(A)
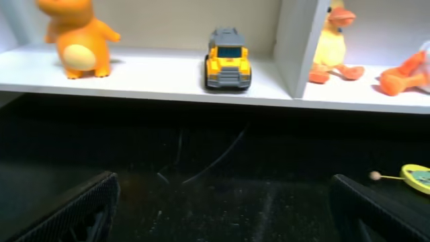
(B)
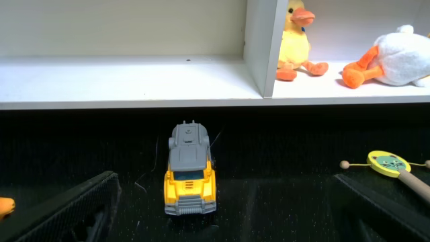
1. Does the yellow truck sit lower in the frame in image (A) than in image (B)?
No.
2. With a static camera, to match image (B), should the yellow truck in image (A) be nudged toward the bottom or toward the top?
Toward the bottom.
